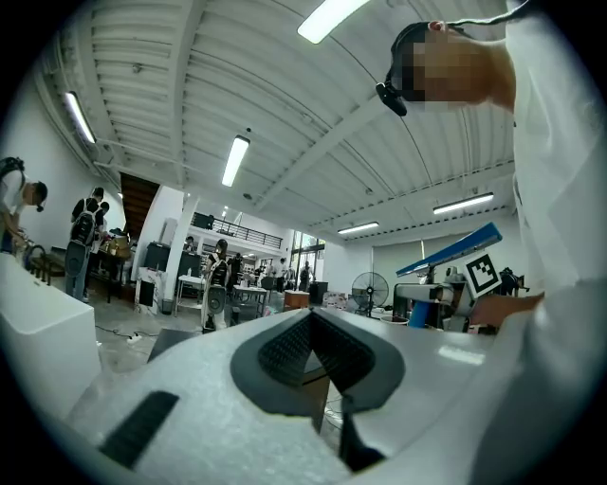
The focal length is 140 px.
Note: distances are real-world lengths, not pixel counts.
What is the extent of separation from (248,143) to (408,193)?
9.455ft

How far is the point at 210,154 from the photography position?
1.99 m

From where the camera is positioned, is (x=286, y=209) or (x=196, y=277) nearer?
(x=196, y=277)

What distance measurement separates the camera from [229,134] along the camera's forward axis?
5.372 feet

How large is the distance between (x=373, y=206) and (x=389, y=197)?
0.44 m

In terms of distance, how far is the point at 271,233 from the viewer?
16.783ft

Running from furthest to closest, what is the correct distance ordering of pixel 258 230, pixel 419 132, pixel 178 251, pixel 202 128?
pixel 258 230 > pixel 178 251 > pixel 202 128 > pixel 419 132

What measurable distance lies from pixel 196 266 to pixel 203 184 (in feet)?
6.34

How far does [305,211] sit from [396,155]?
2.55m

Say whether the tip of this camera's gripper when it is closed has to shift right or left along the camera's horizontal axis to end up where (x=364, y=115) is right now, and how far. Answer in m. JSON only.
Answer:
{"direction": "right", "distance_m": 0.589}

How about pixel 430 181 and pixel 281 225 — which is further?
pixel 281 225

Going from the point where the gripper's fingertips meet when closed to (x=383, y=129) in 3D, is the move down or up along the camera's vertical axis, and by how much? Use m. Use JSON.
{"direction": "up", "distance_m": 1.411}

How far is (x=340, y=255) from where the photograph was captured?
17.397 feet

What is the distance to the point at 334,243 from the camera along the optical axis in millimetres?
5069

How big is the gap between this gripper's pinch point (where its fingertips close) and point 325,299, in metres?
5.10

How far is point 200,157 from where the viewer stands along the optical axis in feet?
6.66

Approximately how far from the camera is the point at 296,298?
143.92 inches

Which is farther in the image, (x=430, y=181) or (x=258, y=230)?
(x=258, y=230)

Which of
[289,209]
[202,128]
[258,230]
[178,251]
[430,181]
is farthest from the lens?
[258,230]

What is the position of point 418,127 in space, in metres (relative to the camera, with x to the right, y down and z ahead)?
(1.341, -1.365, 1.176)

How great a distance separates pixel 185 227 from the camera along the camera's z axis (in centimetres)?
256.3

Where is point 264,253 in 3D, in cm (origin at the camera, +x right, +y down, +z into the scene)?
(-156.6, 47.6, 504.0)

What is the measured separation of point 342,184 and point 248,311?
11.958 feet

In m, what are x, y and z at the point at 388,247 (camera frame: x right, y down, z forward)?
(2.781, 0.254, 4.512)

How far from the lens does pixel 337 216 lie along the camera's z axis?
151.32 inches

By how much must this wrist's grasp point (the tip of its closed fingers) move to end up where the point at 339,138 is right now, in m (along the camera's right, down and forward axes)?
(0.362, -1.243, 1.330)

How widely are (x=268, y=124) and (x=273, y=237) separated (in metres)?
4.01
